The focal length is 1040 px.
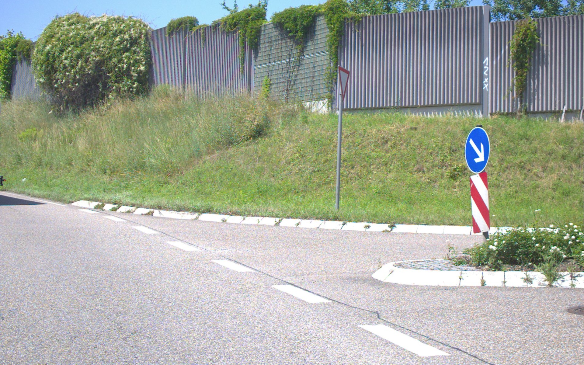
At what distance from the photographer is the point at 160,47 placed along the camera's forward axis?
44150mm

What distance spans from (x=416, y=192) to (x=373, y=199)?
1201 mm

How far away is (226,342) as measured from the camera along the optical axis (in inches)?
340

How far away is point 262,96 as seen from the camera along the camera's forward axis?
110ft

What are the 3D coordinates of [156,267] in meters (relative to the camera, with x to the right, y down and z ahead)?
(-1.78, 1.18, 13.91)

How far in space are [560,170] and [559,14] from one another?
5.74 m

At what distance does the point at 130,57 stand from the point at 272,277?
32.1 m

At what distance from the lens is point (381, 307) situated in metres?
10.5

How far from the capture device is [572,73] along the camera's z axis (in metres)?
29.3

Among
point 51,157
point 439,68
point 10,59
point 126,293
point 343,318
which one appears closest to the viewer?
point 343,318

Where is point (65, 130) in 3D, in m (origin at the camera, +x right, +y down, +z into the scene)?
(-9.02, -1.91, 41.87)

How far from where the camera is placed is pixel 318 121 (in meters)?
31.4

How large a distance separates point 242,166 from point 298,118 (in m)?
3.15

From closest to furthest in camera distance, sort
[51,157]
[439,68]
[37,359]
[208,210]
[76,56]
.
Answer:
[37,359] < [208,210] < [439,68] < [51,157] < [76,56]

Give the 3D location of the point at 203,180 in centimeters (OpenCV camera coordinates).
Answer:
(-250, 6, 3007)

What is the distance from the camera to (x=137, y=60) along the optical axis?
4354 centimetres

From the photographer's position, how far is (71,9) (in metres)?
48.4

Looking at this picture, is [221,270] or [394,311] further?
[221,270]

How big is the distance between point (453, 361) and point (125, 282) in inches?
216

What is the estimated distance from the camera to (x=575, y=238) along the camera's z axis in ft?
41.3

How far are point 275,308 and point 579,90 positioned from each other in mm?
20805

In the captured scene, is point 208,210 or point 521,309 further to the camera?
point 208,210

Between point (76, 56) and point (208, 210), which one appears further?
point (76, 56)
